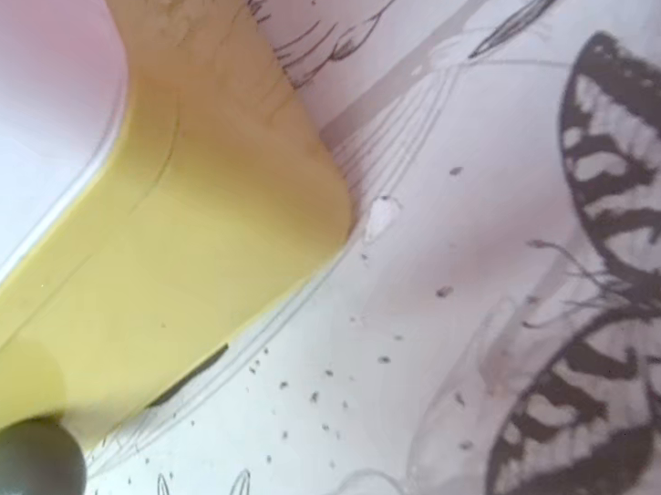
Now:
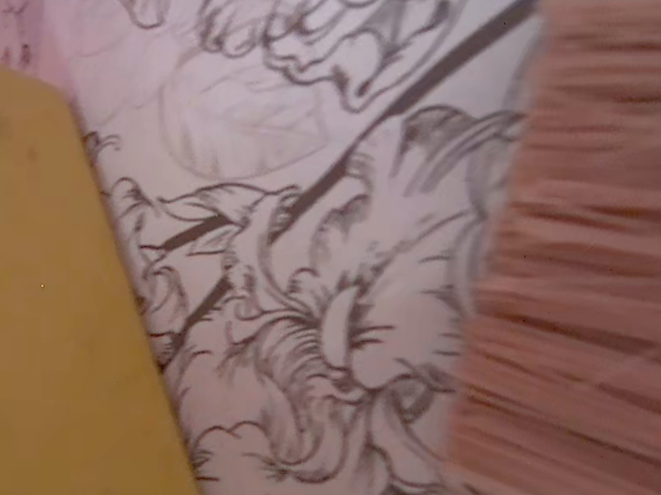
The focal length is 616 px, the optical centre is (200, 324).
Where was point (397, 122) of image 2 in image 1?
out of view
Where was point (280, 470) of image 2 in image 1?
out of view
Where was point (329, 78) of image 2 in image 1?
out of view
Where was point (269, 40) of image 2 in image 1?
out of view
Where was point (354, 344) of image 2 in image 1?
out of view
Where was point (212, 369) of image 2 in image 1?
out of view
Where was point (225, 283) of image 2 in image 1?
out of view
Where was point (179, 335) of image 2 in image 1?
out of view
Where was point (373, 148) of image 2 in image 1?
out of view
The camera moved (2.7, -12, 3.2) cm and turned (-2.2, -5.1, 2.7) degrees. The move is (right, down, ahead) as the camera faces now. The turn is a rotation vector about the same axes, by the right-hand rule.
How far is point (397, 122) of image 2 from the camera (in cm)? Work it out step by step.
Match in image 1: out of view, so can't triangulate
Estimated depth ≈ 10.9 cm
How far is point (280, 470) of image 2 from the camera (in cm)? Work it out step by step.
Match in image 1: out of view, so can't triangulate
Estimated depth ≈ 12.3 cm
